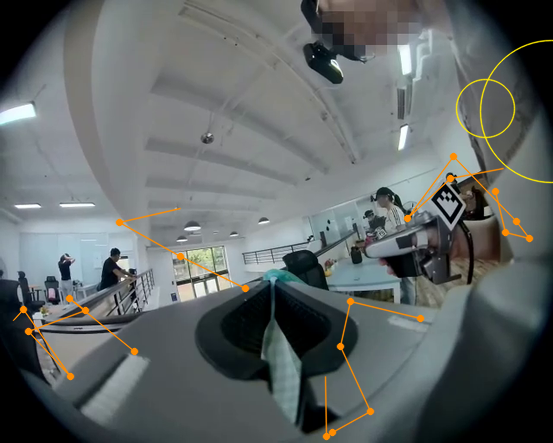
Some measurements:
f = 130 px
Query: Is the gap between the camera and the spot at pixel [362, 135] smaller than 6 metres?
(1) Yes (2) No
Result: 1
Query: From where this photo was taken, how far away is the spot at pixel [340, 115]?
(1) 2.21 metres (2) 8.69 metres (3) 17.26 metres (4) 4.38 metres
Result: 1
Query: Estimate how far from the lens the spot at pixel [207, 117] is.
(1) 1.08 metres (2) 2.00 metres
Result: 2
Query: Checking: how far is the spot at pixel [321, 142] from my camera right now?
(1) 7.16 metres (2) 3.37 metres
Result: 2
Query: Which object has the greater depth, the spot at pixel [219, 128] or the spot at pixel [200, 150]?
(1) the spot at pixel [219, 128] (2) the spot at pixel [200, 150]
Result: 2
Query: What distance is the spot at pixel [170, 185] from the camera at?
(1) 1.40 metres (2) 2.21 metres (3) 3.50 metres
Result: 3
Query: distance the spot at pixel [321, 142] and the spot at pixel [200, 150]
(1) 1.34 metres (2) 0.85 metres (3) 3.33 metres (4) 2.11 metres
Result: 3
